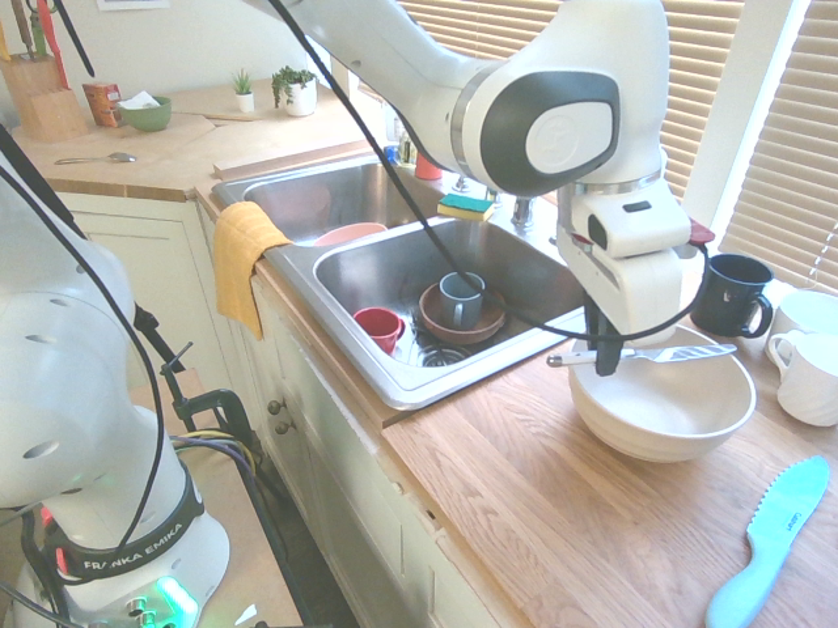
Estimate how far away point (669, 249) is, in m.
0.400
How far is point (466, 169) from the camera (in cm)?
40.3
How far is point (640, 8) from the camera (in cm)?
35.5
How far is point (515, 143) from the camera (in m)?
0.348
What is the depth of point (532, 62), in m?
0.350
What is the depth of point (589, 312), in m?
0.536
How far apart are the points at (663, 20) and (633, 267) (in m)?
0.175
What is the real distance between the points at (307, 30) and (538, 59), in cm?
16.2
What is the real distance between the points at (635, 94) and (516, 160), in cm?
10.8
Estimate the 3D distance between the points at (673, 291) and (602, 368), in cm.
16.0
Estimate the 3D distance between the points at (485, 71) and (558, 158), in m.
0.086
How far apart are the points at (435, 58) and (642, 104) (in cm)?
16.7
